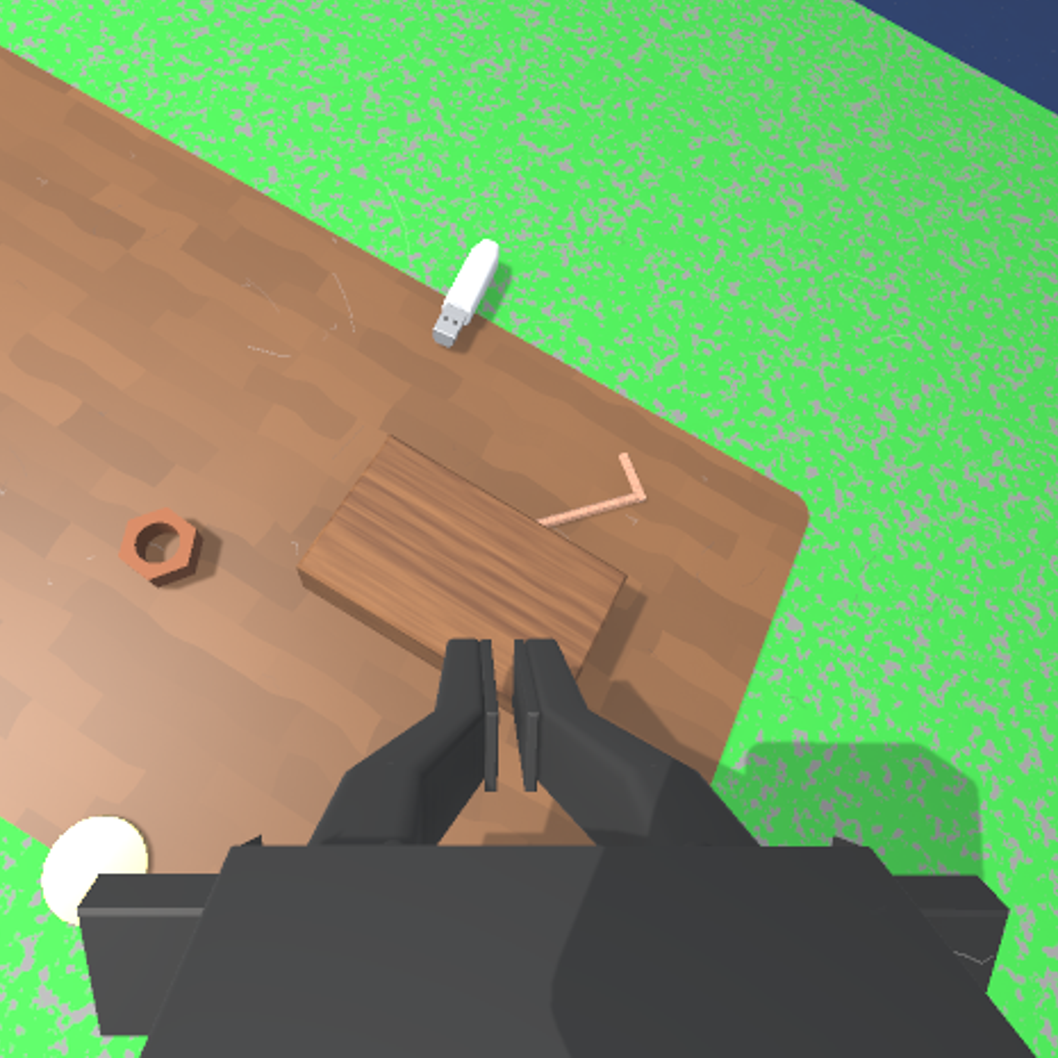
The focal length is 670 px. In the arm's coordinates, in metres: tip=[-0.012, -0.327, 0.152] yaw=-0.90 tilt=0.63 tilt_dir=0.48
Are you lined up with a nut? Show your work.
Nut: pixel (149, 533)
Where the gripper would land if lowered straight down: (464, 692)
Offset right in the picture ~ -0.095 m
Offset up in the picture ~ 0.044 m
Picture right, in the arm's axes = (cos(yaw), sin(yaw)) = (cos(-0.90), sin(-0.90)) = (0.622, -0.783)
Picture up, in the arm's axes = (-sin(yaw), cos(yaw)) = (0.783, 0.622)
Move = offset right * picture right + offset up * picture up = -0.095 * (0.622, -0.783) + 0.044 * (0.783, 0.622) = (-0.025, 0.102) m
New position = tip + move = (-0.012, -0.327) + (-0.025, 0.102) = (-0.037, -0.225) m
Distance to move = sqrt((-0.025)**2 + 0.102**2) = 0.105 m
Lined up (within 0.02 m)? 0.105 >= 0.02, so no
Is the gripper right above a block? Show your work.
Block: pixel (456, 567)
Where the gripper would land if lowered straight down: (464, 692)
Offset right in the picture ~ -0.006 m
Offset up in the picture ~ 0.031 m
Picture right, in the arm's axes = (cos(yaw), sin(yaw)) = (cos(-0.90), sin(-0.90)) = (0.622, -0.783)
Picture up, in the arm's axes = (-sin(yaw), cos(yaw)) = (0.783, 0.622)
Move = offset right * picture right + offset up * picture up = -0.006 * (0.622, -0.783) + 0.031 * (0.783, 0.622) = (0.021, 0.024) m
New position = tip + move = (-0.012, -0.327) + (0.021, 0.024) = (0.009, -0.303) m
Distance to move = sqrt(0.021**2 + 0.024**2) = 0.032 m
Lined up (within 0.02 m)? 0.032 >= 0.02, so no
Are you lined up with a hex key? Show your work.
Hex key: pixel (606, 503)
Where the gripper would land if lowered straight down: (464, 692)
Offset right in the picture ~ 0.048 m
Offset up in the picture ~ 0.062 m
Picture right, in the arm's axes = (cos(yaw), sin(yaw)) = (cos(-0.90), sin(-0.90)) = (0.622, -0.783)
Picture up, in the arm's axes = (-sin(yaw), cos(yaw)) = (0.783, 0.622)
Move = offset right * picture right + offset up * picture up = 0.048 * (0.622, -0.783) + 0.062 * (0.783, 0.622) = (0.078, 0.001) m
New position = tip + move = (-0.012, -0.327) + (0.078, 0.001) = (0.066, -0.326) m
Distance to move = sqrt(0.078**2 + 0.001**2) = 0.078 m
Lined up (within 0.02 m)? 0.078 >= 0.02, so no
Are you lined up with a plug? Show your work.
Plug: pixel (467, 292)
Where the gripper would land if lowered straight down: (464, 692)
Offset right in the picture ~ -0.001 m
Offset up in the picture ~ 0.134 m
Picture right, in the arm's axes = (cos(yaw), sin(yaw)) = (cos(-0.90), sin(-0.90)) = (0.622, -0.783)
Picture up, in the arm's axes = (-sin(yaw), cos(yaw)) = (0.783, 0.622)
Move = offset right * picture right + offset up * picture up = -0.001 * (0.622, -0.783) + 0.134 * (0.783, 0.622) = (0.104, 0.084) m
New position = tip + move = (-0.012, -0.327) + (0.104, 0.084) = (0.092, -0.243) m
Distance to move = sqrt(0.104**2 + 0.084**2) = 0.134 m
Lined up (within 0.02 m)? 0.134 >= 0.02, so no
